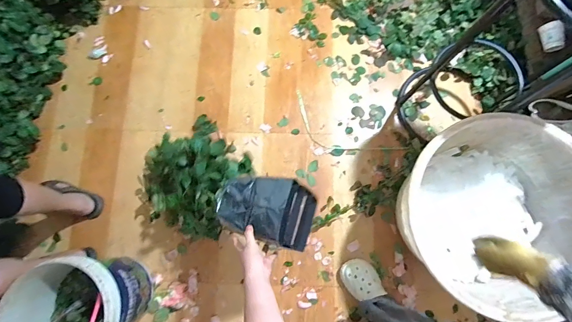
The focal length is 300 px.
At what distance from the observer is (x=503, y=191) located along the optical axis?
105.3 centimetres

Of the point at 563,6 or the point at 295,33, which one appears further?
the point at 295,33

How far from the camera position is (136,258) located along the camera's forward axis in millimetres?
1153

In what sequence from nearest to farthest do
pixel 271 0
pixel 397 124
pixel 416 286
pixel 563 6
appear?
pixel 563 6 → pixel 416 286 → pixel 397 124 → pixel 271 0

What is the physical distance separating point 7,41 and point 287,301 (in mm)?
1447

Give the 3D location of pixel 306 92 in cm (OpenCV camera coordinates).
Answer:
(8.9, -30.3, 132.7)

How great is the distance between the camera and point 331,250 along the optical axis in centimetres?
118.5

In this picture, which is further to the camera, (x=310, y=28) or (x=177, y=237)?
(x=310, y=28)

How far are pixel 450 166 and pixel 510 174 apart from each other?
228mm

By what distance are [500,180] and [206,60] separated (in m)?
1.261

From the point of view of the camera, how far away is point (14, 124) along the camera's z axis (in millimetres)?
1162

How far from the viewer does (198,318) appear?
112.1cm

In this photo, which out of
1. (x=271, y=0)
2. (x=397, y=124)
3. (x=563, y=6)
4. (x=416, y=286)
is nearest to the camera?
(x=563, y=6)

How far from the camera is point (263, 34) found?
4.555 ft

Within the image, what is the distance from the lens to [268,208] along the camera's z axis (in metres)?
0.721

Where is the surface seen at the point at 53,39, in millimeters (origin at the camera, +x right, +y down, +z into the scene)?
(-1016, -528, 1309)

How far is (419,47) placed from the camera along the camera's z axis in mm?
1337

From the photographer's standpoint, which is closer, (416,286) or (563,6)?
(563,6)

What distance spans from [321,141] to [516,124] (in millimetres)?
657

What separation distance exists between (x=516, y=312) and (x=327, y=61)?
109.4 cm

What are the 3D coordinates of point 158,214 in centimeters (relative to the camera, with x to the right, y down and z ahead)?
(-49.7, 20.7, 117.0)

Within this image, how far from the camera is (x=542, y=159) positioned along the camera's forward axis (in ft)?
3.118

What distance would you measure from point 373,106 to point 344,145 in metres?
0.218
